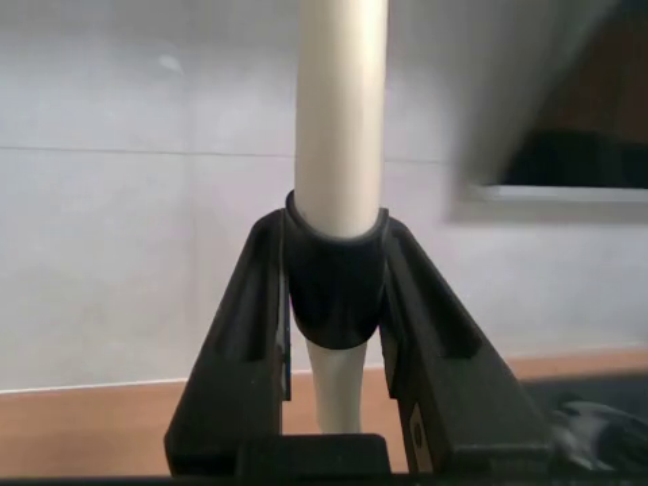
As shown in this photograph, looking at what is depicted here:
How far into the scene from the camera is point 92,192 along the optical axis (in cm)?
60.1

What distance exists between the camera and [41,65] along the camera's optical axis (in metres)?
0.529

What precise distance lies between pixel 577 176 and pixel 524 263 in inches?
9.01

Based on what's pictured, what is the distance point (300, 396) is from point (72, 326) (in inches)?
14.88

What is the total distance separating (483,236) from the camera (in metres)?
0.818

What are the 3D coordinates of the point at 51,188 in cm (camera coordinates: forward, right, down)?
(58.4, -37.8, -7.6)

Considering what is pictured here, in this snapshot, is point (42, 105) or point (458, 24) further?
point (458, 24)

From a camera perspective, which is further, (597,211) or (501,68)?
(597,211)

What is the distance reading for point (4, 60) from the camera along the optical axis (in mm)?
517

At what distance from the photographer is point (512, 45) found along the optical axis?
27.13 inches

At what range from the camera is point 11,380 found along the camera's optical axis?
67.6 cm

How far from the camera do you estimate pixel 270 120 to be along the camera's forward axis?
2.074 feet

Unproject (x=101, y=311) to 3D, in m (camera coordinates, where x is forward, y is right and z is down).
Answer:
(0.673, -0.354, 0.108)

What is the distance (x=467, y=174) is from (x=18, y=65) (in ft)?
2.203

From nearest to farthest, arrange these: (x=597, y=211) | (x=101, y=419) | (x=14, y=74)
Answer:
1. (x=14, y=74)
2. (x=101, y=419)
3. (x=597, y=211)

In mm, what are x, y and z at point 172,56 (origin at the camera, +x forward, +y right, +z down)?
(566, -201, -245)

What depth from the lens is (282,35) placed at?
0.595 metres

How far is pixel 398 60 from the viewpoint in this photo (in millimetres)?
648

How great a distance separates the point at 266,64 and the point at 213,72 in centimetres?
7.3

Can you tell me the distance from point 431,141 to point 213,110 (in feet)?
1.118

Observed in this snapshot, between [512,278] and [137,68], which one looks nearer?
[137,68]

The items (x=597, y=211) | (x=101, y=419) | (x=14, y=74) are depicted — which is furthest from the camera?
(x=597, y=211)

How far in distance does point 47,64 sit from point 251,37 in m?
0.261
